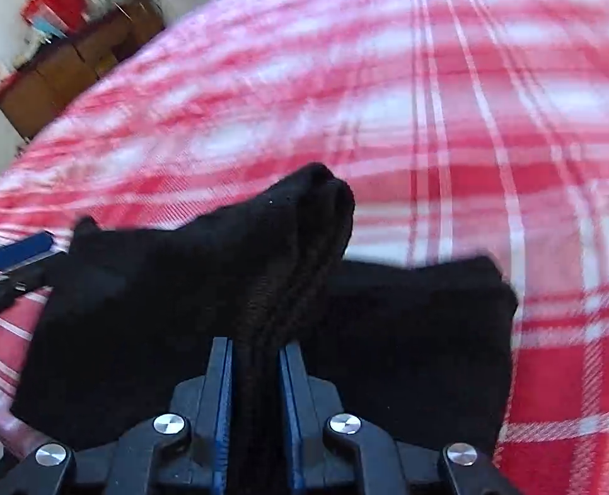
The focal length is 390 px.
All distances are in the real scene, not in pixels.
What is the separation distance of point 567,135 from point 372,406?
222mm

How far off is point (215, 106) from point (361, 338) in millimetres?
388

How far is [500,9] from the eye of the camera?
0.421m

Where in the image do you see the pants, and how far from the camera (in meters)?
(247, 264), 0.149 meters

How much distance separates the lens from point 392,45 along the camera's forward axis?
0.417 meters

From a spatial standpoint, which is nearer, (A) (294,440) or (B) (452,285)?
(A) (294,440)

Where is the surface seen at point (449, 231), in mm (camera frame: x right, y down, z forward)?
(79, -8, 206)

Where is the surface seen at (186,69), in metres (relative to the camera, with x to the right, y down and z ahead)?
(-0.204, -0.323, 0.640)

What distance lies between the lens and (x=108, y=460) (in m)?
0.066

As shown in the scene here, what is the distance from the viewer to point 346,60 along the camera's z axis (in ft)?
1.395

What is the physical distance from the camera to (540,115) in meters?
0.248

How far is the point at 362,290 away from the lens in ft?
0.557

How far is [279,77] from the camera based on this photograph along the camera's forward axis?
1.481 ft

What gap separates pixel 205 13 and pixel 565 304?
51.87 inches

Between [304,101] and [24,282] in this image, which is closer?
[24,282]

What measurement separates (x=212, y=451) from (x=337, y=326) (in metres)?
0.096

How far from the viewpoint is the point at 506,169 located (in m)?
0.219

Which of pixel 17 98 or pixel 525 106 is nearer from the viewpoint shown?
pixel 525 106
